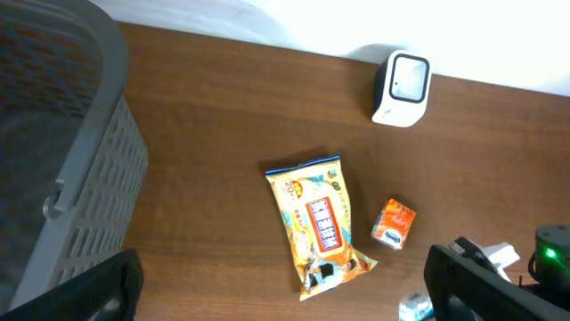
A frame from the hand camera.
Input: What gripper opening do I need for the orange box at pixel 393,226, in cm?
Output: 5.8
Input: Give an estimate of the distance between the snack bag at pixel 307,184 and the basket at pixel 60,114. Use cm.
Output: 42.6
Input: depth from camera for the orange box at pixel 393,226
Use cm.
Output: 51.6
